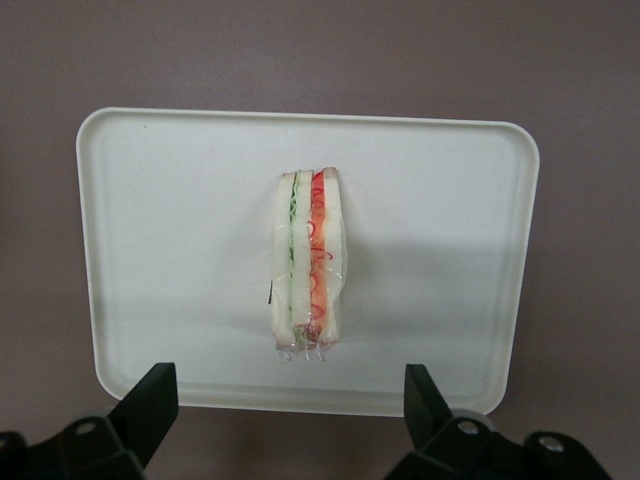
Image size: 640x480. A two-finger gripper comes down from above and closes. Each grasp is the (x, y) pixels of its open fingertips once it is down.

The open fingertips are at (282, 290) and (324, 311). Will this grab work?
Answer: No

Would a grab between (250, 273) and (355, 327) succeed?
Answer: Yes

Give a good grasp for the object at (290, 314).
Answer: [[258, 259], [358, 253]]

